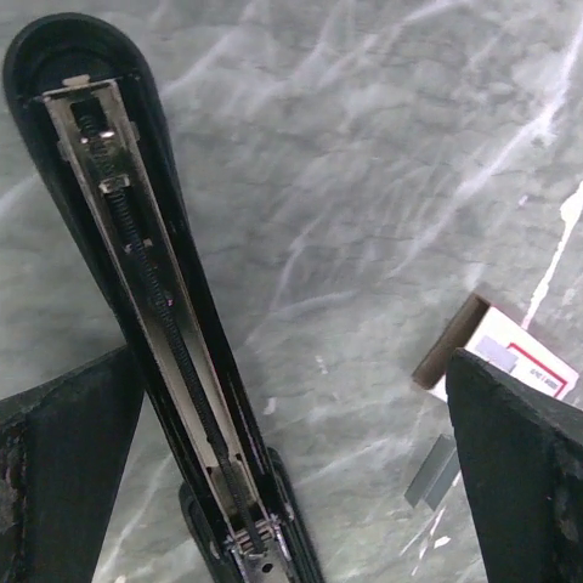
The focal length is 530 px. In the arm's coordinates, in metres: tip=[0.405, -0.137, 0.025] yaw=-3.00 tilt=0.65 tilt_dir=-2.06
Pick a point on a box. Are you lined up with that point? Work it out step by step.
Box: pixel (480, 330)
Where the gripper would land if it went straight down: (268, 328)
Offset right in the image ~ 0.075 m
Offset up in the image ~ -0.009 m
Image right, in the arm's axes = (cos(yaw), sin(yaw)) = (cos(-3.00), sin(-3.00)) = (-0.990, -0.141)
Image up, in the arm's axes = (-sin(yaw), cos(yaw)) = (0.141, -0.990)
Move = offset right * image right + offset up * image up = 0.075 * (-0.990, -0.141) + (-0.009) * (0.141, -0.990) = (-0.076, -0.002) m
Target = tip + move = (0.405, -0.137) + (-0.076, -0.002) = (0.329, -0.139) m
Length of the move = sqrt((-0.076)**2 + (-0.002)**2) = 0.076 m
Lined up (within 0.02 m)? 0.076 >= 0.02, so no
